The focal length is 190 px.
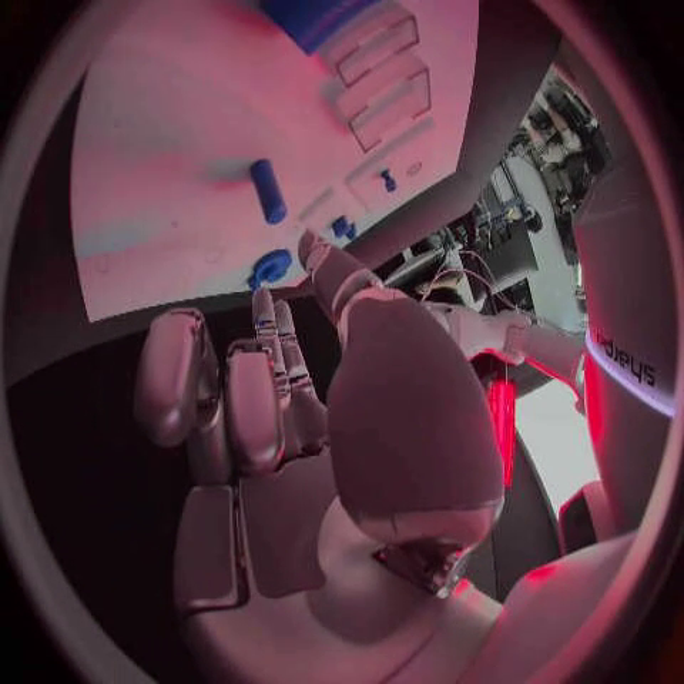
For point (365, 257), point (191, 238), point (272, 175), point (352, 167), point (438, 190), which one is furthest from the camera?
point (365, 257)

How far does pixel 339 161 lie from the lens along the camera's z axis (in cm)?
15.5

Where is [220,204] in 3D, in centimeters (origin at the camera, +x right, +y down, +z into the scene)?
(-9.9, -9.2, 12.8)

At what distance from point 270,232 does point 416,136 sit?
0.189 m

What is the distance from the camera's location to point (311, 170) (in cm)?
15.0

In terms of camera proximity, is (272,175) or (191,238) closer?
(272,175)

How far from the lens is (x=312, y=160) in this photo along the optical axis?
140mm

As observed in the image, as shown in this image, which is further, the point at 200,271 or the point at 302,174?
the point at 200,271

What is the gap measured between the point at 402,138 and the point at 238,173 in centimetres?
15.9

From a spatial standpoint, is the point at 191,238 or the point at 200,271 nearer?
the point at 191,238

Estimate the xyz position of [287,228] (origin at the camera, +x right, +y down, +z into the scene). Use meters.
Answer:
(-0.063, -0.111, 0.217)

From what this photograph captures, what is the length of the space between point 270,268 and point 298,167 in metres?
0.146

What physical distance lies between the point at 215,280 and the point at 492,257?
1655 millimetres

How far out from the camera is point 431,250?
4.936 ft

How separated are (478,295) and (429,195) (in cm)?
119.9

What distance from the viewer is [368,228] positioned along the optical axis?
0.343 m

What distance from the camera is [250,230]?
18.1cm

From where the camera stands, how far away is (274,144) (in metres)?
0.108

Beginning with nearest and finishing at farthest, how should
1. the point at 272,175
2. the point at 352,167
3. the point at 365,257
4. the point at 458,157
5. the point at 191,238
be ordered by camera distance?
the point at 272,175 < the point at 191,238 < the point at 352,167 < the point at 458,157 < the point at 365,257

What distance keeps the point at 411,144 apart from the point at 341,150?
86 mm

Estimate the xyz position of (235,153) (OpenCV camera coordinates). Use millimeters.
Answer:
(-71, -104, 97)

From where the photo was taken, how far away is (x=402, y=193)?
258mm

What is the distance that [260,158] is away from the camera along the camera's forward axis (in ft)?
0.370
